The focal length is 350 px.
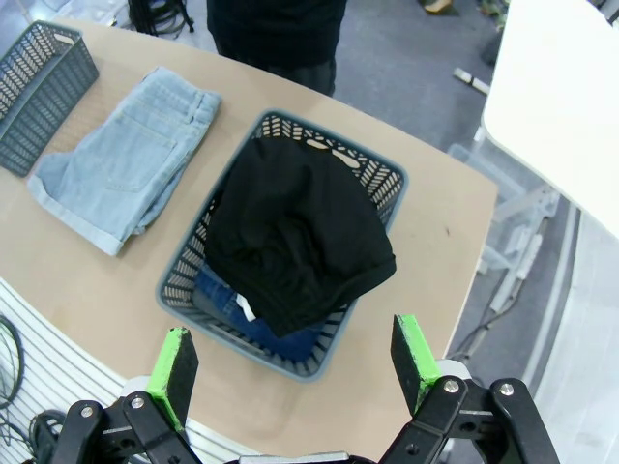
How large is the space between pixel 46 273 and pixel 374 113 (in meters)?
1.559

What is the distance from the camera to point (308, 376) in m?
0.386

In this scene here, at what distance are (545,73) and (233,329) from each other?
0.980 m

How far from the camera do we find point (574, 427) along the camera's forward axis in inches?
39.10

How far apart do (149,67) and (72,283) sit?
451mm

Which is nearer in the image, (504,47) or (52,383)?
(52,383)

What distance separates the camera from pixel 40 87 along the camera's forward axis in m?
0.458

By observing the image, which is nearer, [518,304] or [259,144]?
[259,144]

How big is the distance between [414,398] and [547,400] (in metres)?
1.699

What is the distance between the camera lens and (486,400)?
0.088 meters

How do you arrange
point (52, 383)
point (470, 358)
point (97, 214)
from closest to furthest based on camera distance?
point (97, 214)
point (52, 383)
point (470, 358)

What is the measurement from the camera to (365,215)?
0.383m

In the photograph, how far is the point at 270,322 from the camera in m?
0.401

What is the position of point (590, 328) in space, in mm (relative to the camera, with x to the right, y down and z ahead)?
(1292, 402, 1204)

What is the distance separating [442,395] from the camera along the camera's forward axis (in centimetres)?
8.8

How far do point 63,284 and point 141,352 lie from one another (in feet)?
0.625

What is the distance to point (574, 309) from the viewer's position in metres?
1.356

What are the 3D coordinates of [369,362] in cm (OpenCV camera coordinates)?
(9.4, 18.8, 51.4)

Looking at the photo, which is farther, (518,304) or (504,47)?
(518,304)

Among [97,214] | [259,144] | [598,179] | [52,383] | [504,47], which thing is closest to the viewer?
[259,144]

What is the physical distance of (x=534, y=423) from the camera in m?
0.072

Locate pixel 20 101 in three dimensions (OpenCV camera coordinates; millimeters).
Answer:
(-672, -324, 570)

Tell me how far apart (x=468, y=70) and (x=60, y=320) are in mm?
2240
